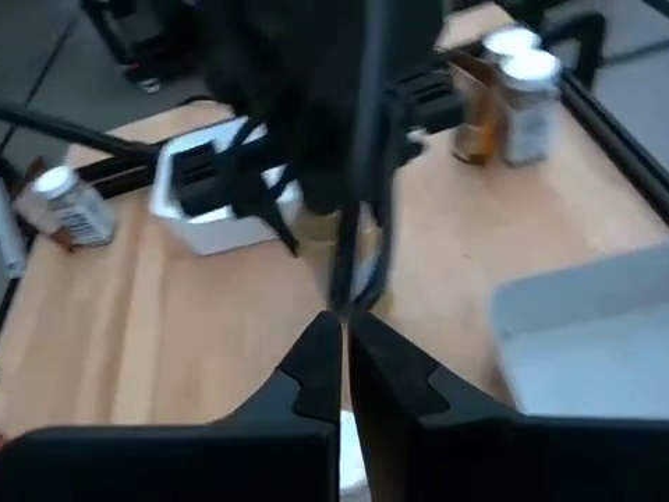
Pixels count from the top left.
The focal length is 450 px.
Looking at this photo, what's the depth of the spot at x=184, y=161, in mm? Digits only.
264
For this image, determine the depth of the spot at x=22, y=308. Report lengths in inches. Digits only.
21.2
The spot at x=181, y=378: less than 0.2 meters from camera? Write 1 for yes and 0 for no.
0
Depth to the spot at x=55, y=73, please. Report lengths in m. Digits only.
3.038
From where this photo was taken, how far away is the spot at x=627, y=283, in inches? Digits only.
13.6
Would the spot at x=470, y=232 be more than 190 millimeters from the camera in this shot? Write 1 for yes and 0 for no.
1
